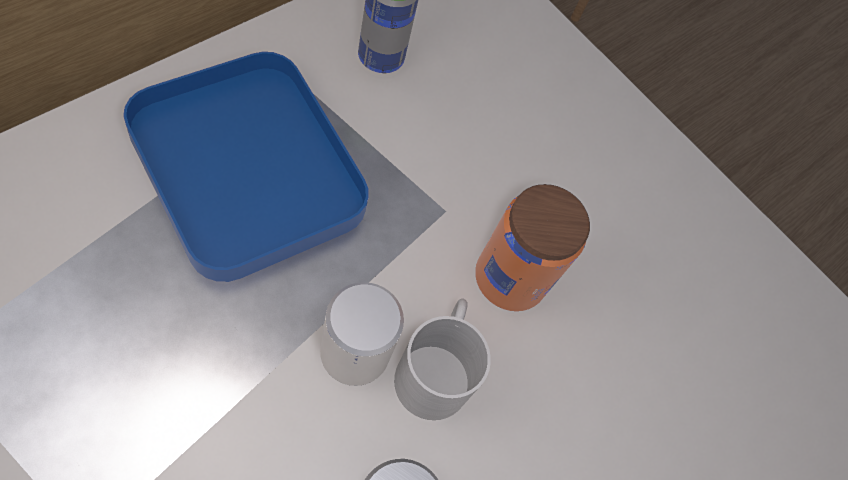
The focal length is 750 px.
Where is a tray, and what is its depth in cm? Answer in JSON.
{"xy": [245, 164], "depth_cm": 87.5}
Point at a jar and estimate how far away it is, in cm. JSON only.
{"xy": [532, 247], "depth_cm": 72.5}
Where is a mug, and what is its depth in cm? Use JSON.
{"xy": [442, 366], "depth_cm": 80.7}
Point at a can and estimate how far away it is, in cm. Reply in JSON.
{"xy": [360, 333], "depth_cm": 69.6}
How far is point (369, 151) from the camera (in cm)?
91.6
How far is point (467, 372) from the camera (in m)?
0.803
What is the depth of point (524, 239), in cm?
72.6
